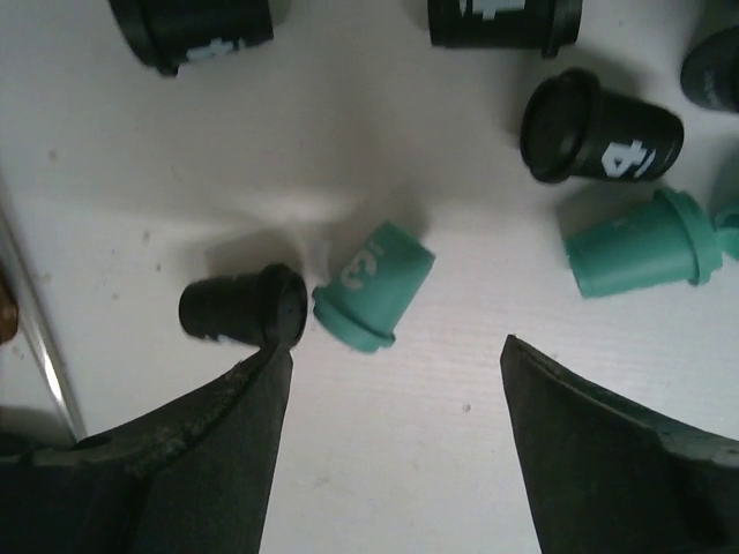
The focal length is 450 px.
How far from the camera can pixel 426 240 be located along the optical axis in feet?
0.586

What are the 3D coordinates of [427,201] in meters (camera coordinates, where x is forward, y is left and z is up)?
(0.173, -0.022, 0.030)

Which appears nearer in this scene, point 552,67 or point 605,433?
point 605,433

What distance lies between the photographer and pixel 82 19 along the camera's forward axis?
0.156m

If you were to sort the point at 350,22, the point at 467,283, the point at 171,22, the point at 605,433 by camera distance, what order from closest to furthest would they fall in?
the point at 605,433, the point at 171,22, the point at 350,22, the point at 467,283

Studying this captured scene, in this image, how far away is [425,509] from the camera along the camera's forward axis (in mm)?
231

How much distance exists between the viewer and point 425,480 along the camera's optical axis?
0.224m

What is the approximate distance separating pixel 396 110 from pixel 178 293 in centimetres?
11.9

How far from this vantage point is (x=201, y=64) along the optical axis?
159 mm

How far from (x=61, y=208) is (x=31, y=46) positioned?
59mm

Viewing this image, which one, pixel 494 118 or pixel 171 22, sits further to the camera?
pixel 494 118

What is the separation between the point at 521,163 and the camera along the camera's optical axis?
0.165 m

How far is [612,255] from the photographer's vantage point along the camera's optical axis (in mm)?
154

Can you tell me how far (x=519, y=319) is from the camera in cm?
18.9

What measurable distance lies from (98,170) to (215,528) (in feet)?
0.492

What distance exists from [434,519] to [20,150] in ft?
0.826

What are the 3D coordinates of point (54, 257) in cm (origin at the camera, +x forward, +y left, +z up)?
(19.2, 13.5, 0.9)

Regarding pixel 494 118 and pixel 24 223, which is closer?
pixel 494 118

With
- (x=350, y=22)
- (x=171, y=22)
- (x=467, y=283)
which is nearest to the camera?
(x=171, y=22)

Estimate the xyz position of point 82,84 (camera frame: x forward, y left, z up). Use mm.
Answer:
(164, 106, 71)

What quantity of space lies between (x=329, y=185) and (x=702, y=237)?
0.418 ft

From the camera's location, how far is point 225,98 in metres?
0.163
